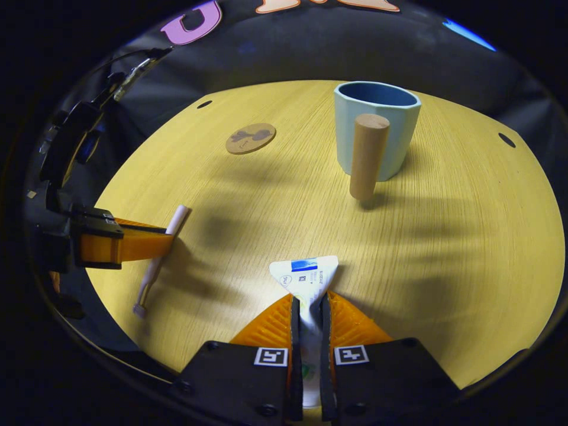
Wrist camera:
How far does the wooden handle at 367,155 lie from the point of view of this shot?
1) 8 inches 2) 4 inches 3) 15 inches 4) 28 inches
2)
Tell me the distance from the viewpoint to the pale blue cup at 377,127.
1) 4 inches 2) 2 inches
1)
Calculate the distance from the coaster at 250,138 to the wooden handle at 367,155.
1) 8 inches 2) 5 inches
1)
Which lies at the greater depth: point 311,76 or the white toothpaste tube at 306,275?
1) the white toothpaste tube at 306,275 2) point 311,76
2)
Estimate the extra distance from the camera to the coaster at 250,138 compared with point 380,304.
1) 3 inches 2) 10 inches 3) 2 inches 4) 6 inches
4)
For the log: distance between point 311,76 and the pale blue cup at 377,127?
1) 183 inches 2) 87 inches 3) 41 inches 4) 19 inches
4)
